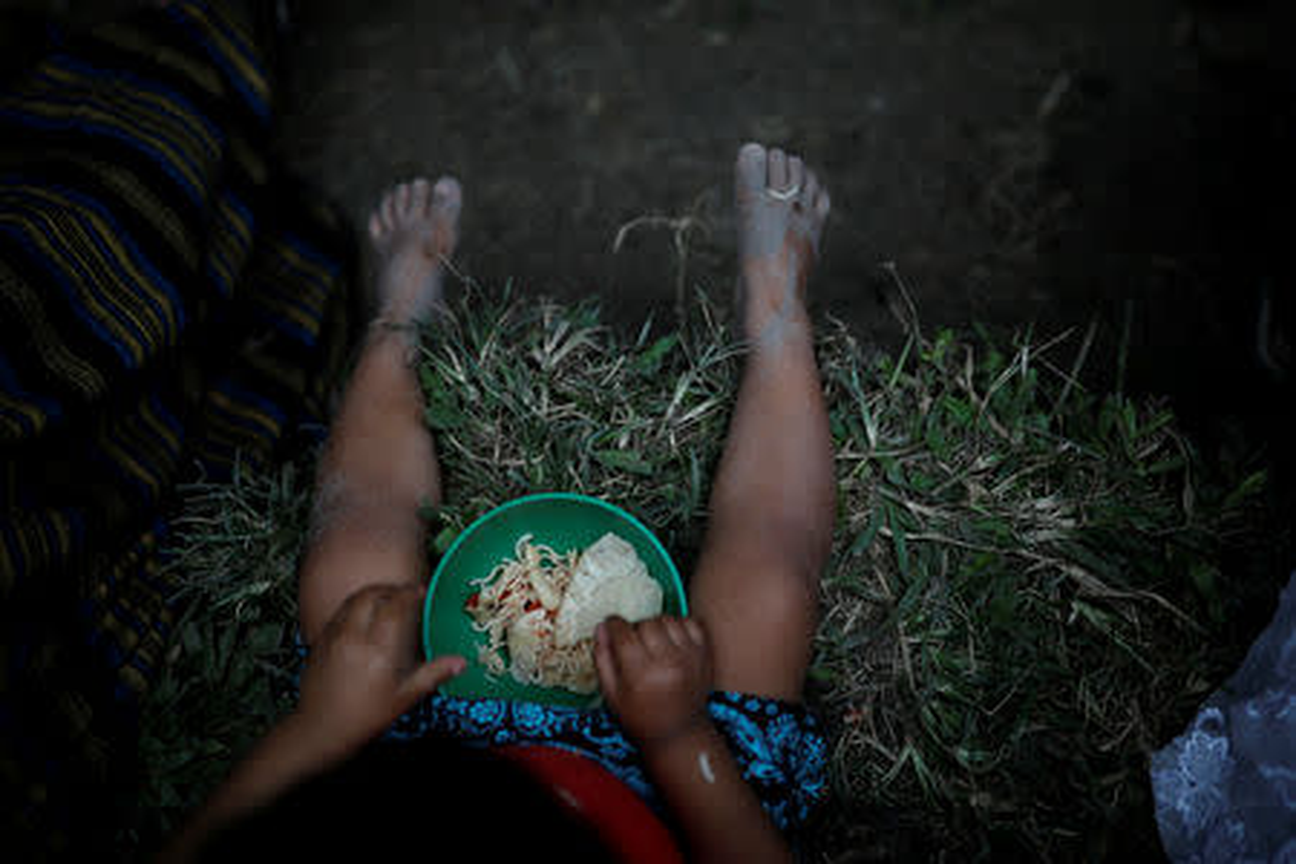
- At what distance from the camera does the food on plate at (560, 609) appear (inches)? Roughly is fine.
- approx. 24 inches
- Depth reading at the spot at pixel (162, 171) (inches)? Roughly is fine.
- approx. 25 inches
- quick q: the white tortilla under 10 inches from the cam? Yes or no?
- no
